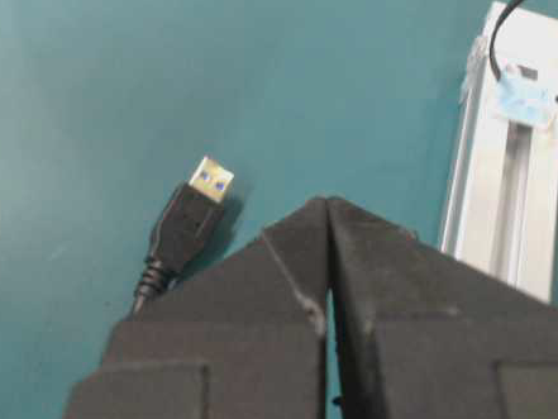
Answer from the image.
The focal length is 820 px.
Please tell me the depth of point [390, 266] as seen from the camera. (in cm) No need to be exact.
Somewhere near 11 centimetres.
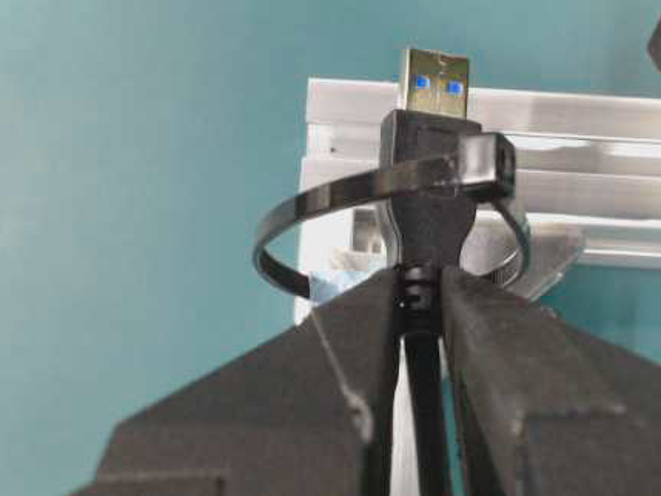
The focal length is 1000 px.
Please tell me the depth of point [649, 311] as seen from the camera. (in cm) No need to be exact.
Somewhere near 23 centimetres.
